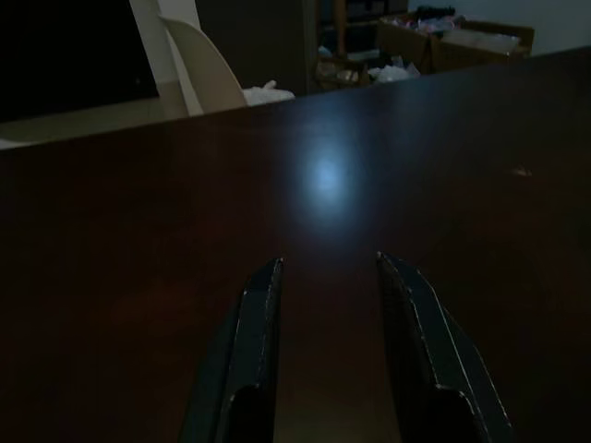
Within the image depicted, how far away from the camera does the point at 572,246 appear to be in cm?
25.8

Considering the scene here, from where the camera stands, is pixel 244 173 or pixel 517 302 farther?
pixel 244 173

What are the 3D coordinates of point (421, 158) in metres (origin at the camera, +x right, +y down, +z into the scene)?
(0.111, -0.059, 0.364)

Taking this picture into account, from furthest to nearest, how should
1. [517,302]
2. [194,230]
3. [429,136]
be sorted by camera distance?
[429,136] > [194,230] > [517,302]

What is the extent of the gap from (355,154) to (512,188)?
14.0cm

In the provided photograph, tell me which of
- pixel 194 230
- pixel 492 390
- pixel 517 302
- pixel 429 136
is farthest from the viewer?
pixel 429 136

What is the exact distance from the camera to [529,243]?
263 millimetres

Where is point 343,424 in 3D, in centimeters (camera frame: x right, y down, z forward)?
(1.8, 9.0, 17.3)

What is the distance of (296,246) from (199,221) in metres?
0.088

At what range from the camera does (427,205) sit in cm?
30.4

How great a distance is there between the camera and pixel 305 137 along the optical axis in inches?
16.38

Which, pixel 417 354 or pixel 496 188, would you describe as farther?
pixel 496 188

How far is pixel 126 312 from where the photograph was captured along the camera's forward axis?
0.241m

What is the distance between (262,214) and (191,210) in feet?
0.202

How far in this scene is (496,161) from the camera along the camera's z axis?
1.153 ft

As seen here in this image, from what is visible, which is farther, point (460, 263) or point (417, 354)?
point (460, 263)

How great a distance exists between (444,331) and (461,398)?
1.4 cm

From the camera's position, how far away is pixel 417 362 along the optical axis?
0.242ft

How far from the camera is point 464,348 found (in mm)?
74

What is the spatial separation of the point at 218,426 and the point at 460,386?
0.042 m

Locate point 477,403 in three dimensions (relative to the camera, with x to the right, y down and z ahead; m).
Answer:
(0.029, 0.030, 0.064)

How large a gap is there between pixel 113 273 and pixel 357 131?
0.278 metres

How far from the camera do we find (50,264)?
28.3 cm
